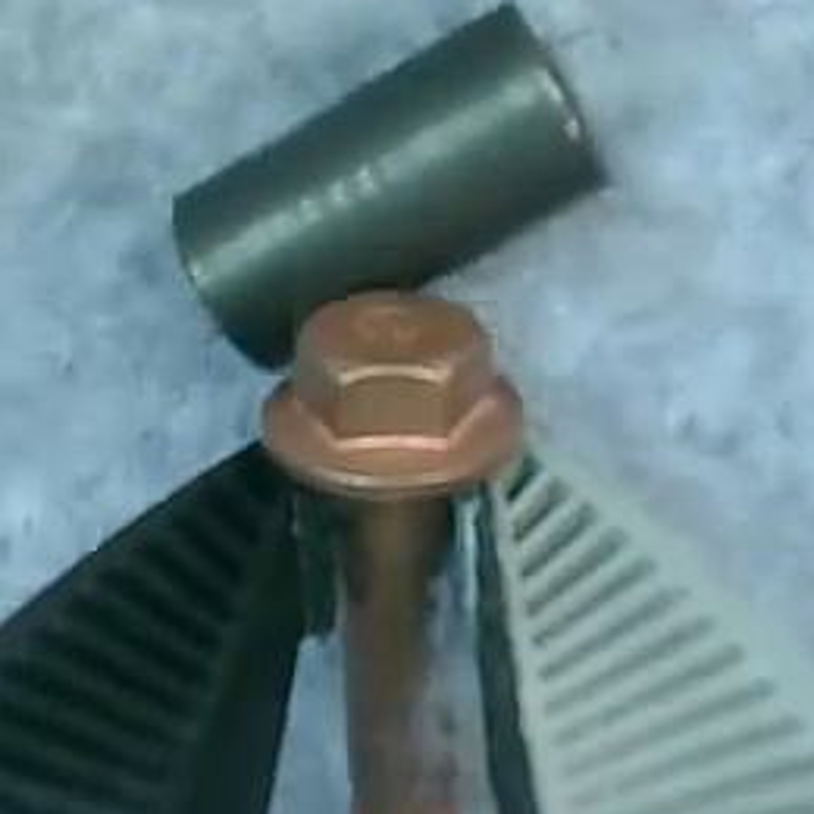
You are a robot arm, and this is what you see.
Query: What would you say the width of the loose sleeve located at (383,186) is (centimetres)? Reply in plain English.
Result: The physical width of the loose sleeve located at (383,186) comes out to 1.7 centimetres.
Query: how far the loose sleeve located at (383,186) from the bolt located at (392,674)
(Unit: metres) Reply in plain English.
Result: In the real scene, the loose sleeve located at (383,186) and the bolt located at (392,674) are separated by 0.041 metres, point to point.
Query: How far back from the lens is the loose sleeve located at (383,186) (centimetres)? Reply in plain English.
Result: The camera sees the loose sleeve located at (383,186) at a depth of 11.6 centimetres.
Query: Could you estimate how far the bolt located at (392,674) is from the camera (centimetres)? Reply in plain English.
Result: Relative to the camera, the bolt located at (392,674) sits at a depth of 11.9 centimetres.
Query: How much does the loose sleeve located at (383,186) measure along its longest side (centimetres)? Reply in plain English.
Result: The longest visible dimension of the loose sleeve located at (383,186) is 3.5 centimetres.
